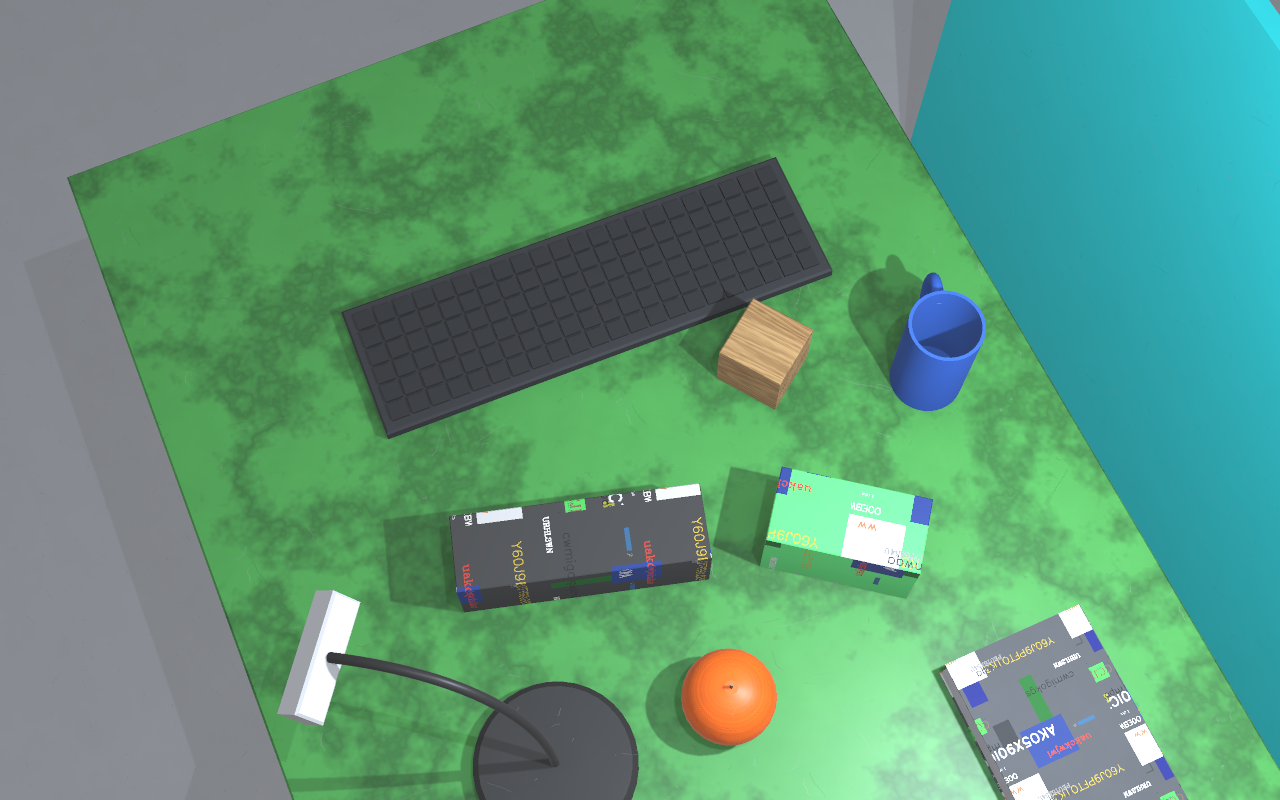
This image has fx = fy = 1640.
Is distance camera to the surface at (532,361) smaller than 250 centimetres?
yes
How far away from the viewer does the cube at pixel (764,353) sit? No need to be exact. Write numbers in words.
one hundred forty-three centimetres
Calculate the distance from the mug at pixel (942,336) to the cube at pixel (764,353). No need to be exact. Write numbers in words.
seventeen centimetres
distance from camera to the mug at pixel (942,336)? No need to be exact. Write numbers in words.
one hundred forty-seven centimetres
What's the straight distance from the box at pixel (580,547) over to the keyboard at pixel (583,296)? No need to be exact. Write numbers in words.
twenty-six centimetres
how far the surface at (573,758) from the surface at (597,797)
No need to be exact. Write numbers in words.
four centimetres
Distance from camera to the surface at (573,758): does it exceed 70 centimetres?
yes
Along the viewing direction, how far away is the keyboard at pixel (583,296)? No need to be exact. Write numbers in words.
one hundred fifty centimetres
